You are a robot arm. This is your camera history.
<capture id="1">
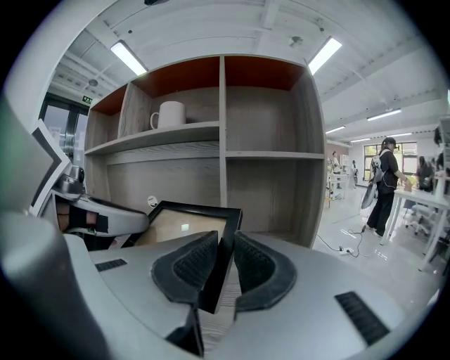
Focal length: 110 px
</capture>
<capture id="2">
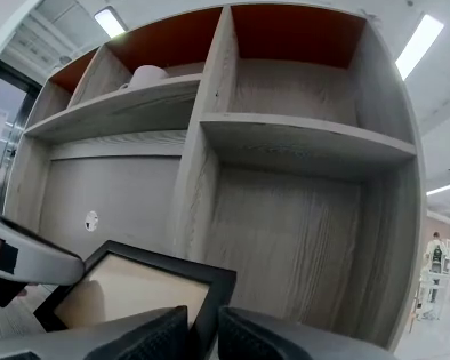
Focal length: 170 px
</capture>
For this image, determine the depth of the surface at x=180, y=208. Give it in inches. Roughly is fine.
7 inches
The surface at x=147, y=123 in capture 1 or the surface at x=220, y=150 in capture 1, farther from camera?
the surface at x=147, y=123 in capture 1
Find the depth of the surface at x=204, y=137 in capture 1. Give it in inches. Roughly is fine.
11 inches
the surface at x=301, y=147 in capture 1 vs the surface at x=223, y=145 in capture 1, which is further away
the surface at x=301, y=147 in capture 1
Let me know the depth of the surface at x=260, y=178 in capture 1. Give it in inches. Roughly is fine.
14 inches
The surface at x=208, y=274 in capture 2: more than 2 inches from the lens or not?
yes
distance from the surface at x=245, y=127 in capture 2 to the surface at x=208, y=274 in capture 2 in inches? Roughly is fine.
6 inches
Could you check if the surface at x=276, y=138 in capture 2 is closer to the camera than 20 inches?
yes
